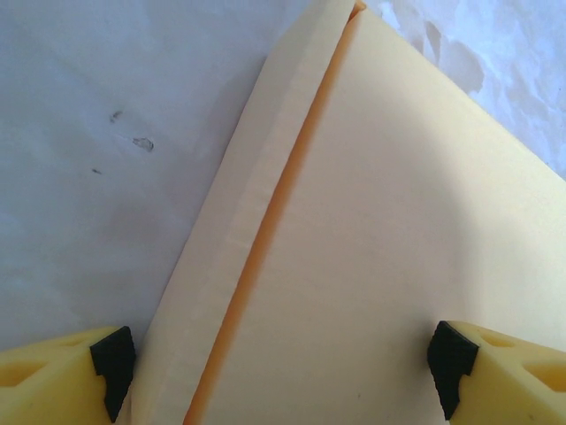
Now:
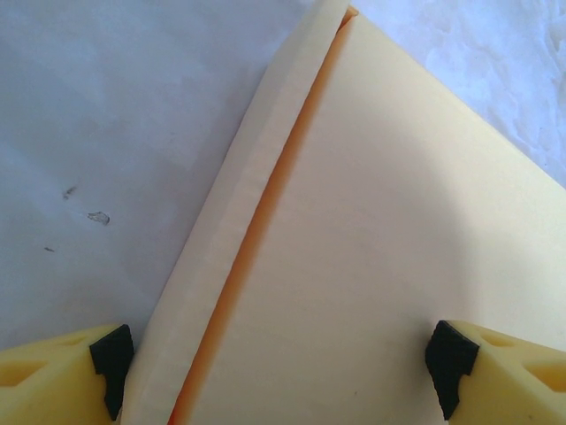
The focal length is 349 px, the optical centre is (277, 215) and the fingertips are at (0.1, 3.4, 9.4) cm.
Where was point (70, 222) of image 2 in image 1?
[116, 146]
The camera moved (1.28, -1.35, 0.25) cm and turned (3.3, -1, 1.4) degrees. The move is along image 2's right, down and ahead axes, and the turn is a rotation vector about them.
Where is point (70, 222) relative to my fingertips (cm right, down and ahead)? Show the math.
In image 1: (116, 146)
Lens distortion: small
Corrected for the turn = (116, 146) rotated by (-3.3, 1, -1.4) degrees = (123, 171)
Shift in x = 123 − 70 = 53 px
Pixels from centre = 123 − 277 = -154 px
Depth = (focal length × move right − pixels from centre × move ahead) ÷ shift = (349 × 1.28 − (-154) × 0.25) ÷ 53 = (446.72 − (-38.5)) ÷ 53 = 485.22 ÷ 53 = 9.2 cm
Right of the camera = (x − centre x) × depth ÷ focal length = (70 − 277) × 9.2 ÷ 349 = -5.5 cm
Down from the camera = (y − centre y) × depth ÷ focal length = (222 − 215) × 9.2 ÷ 349 = 0.2 cm
Offset = (right, down, depth) − fingertips = (-5.5, 0.2, 9.2) − (0.1, 3.4, 9.4) = (-5.6, -3.2, -0.2) cm
Between the fingers? no
